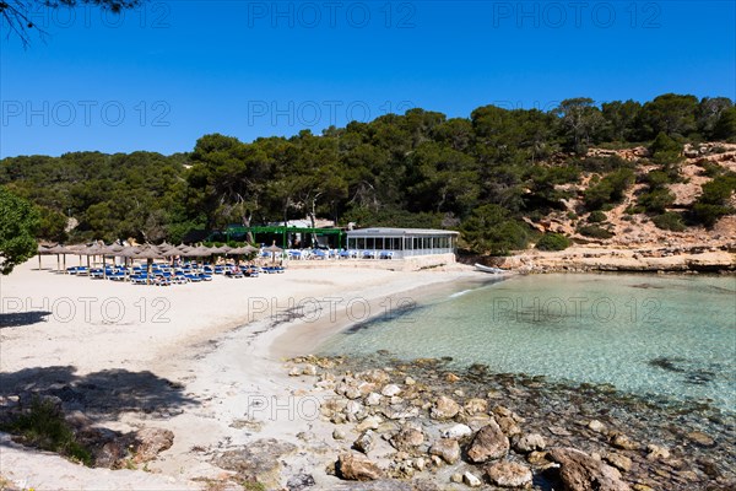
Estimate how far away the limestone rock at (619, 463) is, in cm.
579.7
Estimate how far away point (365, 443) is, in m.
5.88
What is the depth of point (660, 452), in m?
6.08
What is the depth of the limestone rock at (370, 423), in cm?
650.8
